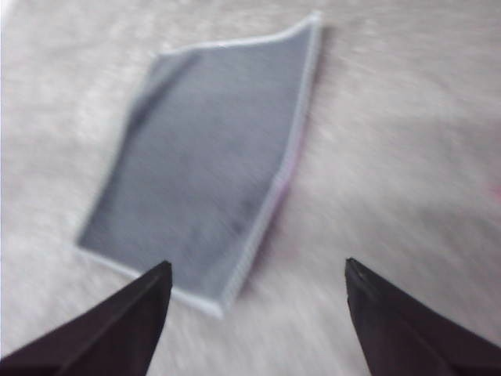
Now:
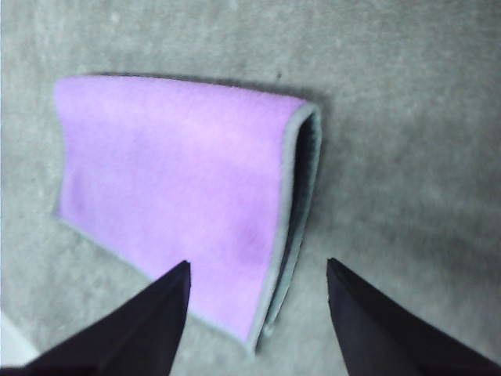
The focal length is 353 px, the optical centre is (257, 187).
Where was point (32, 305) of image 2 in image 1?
[22, 336]
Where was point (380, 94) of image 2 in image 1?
[326, 182]
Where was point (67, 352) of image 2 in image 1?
on the gripper
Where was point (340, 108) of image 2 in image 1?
[304, 188]
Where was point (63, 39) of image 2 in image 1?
[105, 125]
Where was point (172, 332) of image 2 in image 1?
on the gripper
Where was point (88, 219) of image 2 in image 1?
[103, 257]
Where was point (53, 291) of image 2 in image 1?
[50, 321]
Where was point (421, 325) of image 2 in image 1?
on the gripper
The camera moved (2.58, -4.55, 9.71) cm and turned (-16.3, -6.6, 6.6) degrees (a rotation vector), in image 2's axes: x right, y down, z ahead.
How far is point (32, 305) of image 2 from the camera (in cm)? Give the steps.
Match in image 1: (22, 336)
Lens distortion: small
Without the rotation = (22, 336) rotated by (16.3, 6.6, -6.6) degrees = (102, 242)
Shift in x = 102 − 32 = 70 px
Pixels from centre = 102 − 257 = -155 px
Depth = (focal length × move right − pixels from centre × move ahead) / shift = (353 × 2.58 − (-155) × 9.71) / 70 = (910.74 − (-1505.05)) / 70 = 2415.79 / 70 = 34.5 cm
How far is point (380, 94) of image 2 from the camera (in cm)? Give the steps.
Match in image 1: (326, 182)
Lens distortion: small
Without the rotation = (326, 182) rotated by (16.3, 6.6, -6.6) degrees = (367, 65)
Shift in y = 65 − 94 = -29 px
Pixels from centre = 65 − 187 = -122 px
Depth = (focal length × move down − pixels from centre × move ahead) / shift = (353 × (-4.55) − (-122) × 9.71) / (-29) = (-1606.15 − (-1184.62)) / (-29) = -421.53 / (-29) = 14.5 cm
